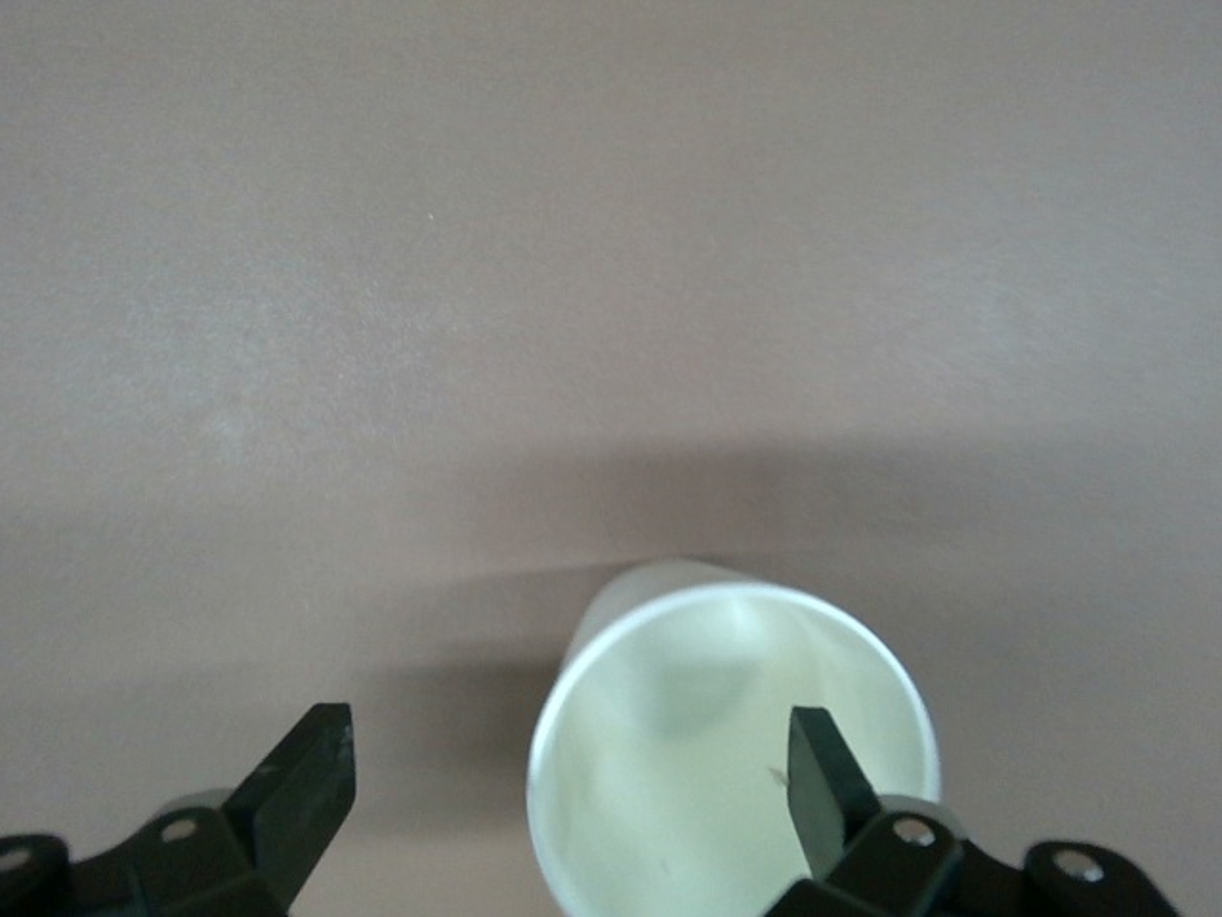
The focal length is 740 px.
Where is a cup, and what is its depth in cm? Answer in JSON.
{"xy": [659, 749], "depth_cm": 21.2}
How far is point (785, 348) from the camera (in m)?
0.215
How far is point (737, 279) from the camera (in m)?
0.213
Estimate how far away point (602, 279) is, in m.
0.209
